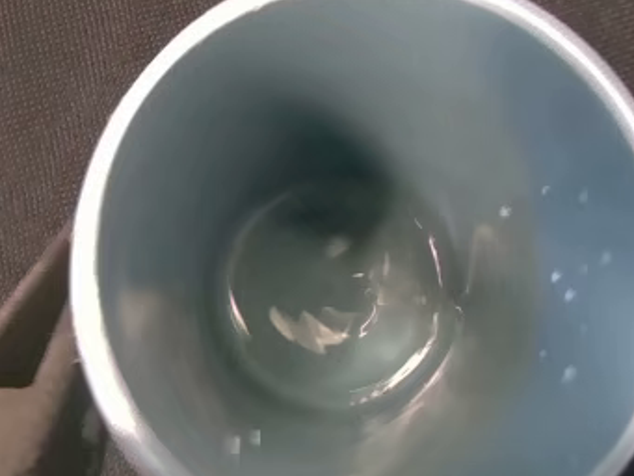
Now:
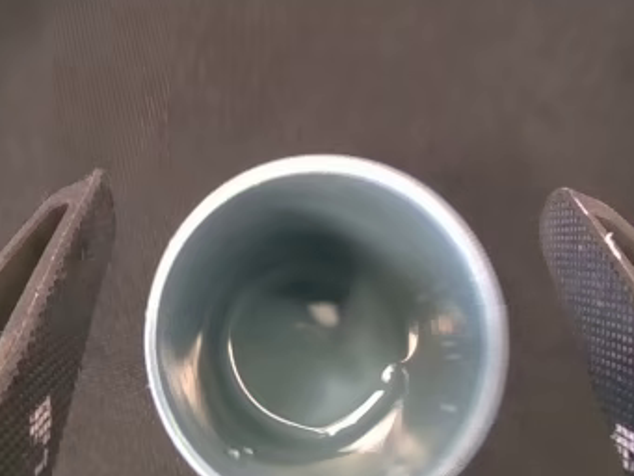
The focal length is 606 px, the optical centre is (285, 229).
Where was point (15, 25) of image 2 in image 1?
out of view
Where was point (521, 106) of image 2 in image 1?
out of view
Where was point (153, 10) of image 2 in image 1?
out of view
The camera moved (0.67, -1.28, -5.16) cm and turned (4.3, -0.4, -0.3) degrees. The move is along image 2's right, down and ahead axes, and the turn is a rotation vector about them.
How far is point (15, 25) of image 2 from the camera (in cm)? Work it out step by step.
Same point in image 1: out of view, so can't triangulate
Depth ~ 24.5 cm
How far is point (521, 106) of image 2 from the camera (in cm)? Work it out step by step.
Same point in image 1: out of view, so can't triangulate
Depth ~ 23.8 cm
